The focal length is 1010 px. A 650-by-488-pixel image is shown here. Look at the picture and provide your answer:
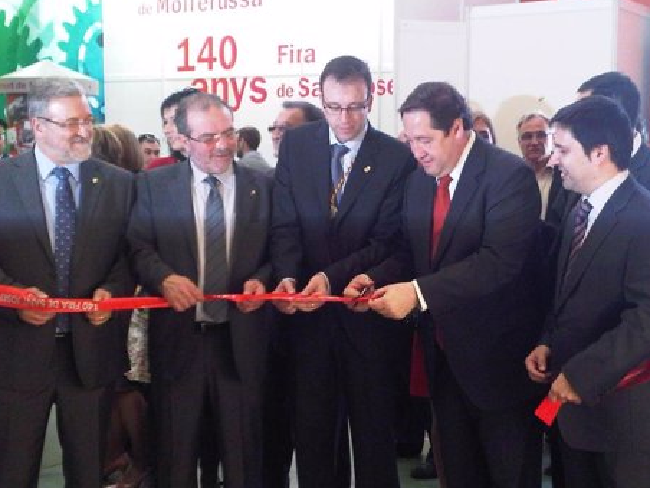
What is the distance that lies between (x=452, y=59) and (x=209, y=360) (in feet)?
15.8

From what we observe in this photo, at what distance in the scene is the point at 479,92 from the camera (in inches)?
293

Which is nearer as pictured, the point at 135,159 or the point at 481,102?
the point at 135,159

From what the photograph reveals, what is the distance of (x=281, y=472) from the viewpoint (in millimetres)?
4503

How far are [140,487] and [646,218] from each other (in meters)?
2.85

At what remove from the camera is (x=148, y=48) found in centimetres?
1079

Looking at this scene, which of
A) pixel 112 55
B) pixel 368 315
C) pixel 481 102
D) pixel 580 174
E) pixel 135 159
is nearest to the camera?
pixel 580 174

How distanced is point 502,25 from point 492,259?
4421mm

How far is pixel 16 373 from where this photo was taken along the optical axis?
342 cm

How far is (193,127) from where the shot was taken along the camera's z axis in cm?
354

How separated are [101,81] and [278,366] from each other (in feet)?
29.1

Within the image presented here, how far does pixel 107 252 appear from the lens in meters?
3.57

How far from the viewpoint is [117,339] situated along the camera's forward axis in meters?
3.59

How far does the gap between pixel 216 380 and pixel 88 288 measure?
56 cm

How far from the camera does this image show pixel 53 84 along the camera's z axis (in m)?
3.47

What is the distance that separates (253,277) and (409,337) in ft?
2.02

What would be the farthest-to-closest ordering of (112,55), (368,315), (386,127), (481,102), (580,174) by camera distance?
(112,55) > (386,127) > (481,102) > (368,315) > (580,174)

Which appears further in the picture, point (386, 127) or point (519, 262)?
point (386, 127)

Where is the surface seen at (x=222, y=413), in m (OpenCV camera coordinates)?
(-0.37, 0.61, 3.61)

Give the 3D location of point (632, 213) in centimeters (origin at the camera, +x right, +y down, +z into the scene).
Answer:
(87, -9, 286)

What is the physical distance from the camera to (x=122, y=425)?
4.85 m

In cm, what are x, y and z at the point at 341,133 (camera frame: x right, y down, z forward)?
(6, -39, 360)

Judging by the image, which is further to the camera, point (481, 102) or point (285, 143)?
point (481, 102)
